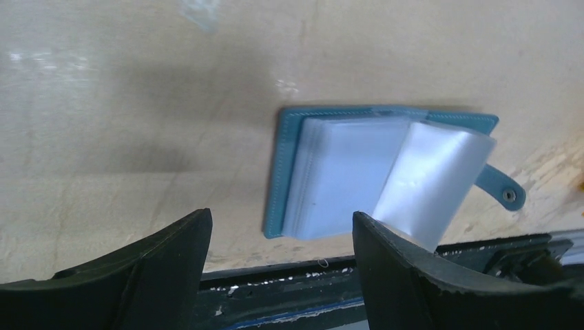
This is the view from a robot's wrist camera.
lateral correction for the teal card holder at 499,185 - right by 167 mm
jaw tips to the teal card holder forward along the gripper's pointing direction - 61 mm
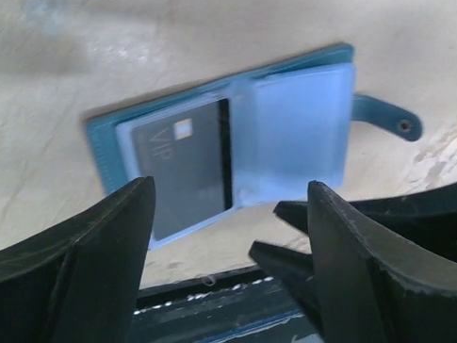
lateral correction for the grey credit card - left by 28 mm
jaw tips to the grey credit card forward along the gripper's pointing direction - 53 mm
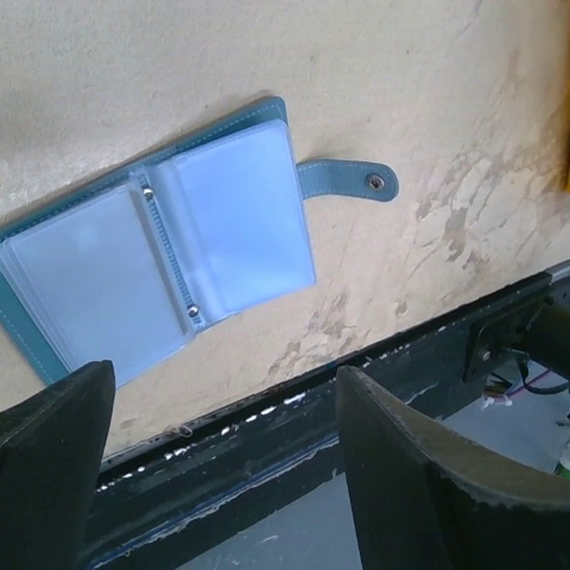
lateral correction for the card holder at 111,276 - left by 53 mm
jaw tips to the card holder at 111,276 forward along the gripper's pointing direction - 73 mm
